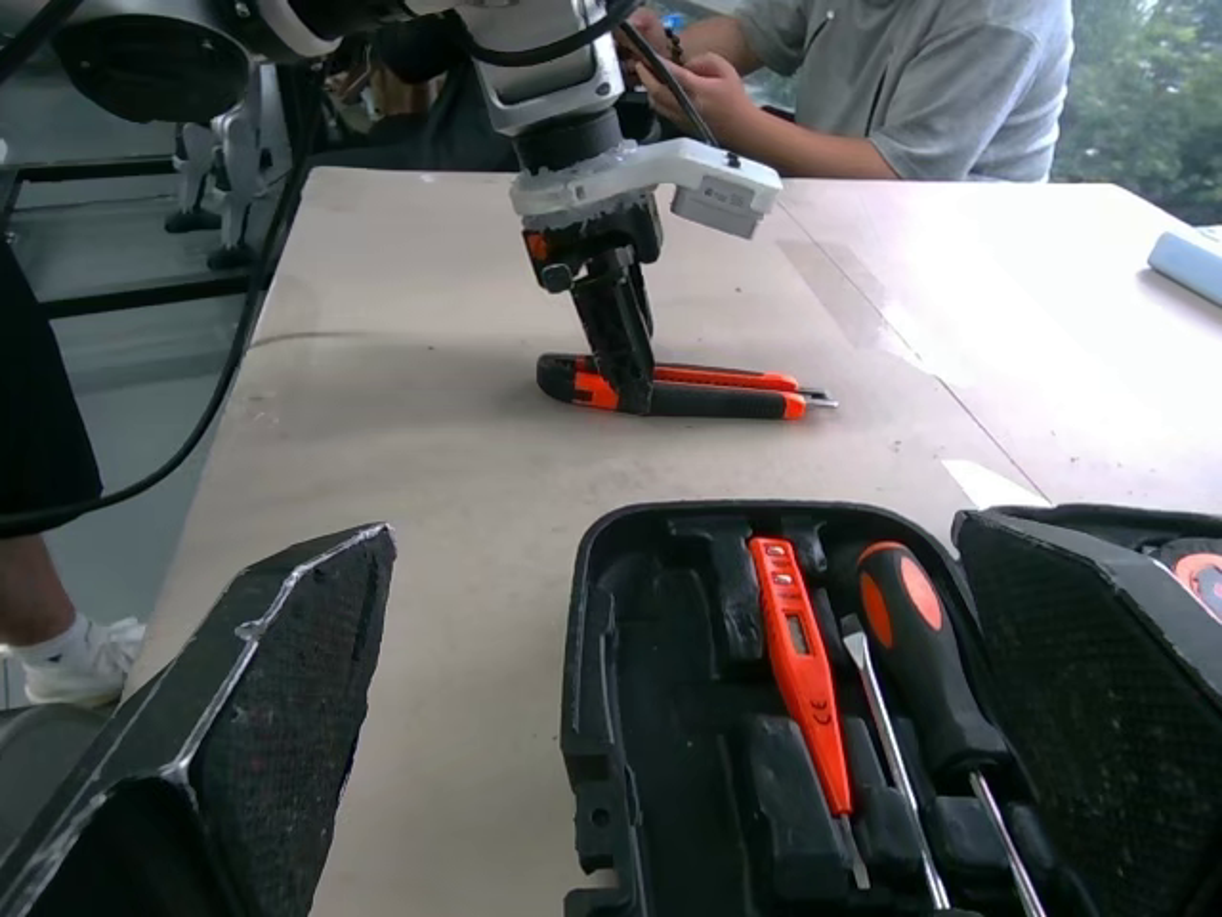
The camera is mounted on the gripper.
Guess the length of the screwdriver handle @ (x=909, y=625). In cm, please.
It comes to about 7.9 centimeters.
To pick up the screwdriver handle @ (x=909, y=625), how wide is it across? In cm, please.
Around 2.3 centimeters across.
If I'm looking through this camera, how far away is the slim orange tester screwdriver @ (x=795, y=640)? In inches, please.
I'd say 9.3 inches.
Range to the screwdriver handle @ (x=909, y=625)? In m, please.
About 0.237 meters.
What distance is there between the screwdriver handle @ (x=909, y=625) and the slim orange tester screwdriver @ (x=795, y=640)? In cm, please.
Best guess: 3.6 centimeters.
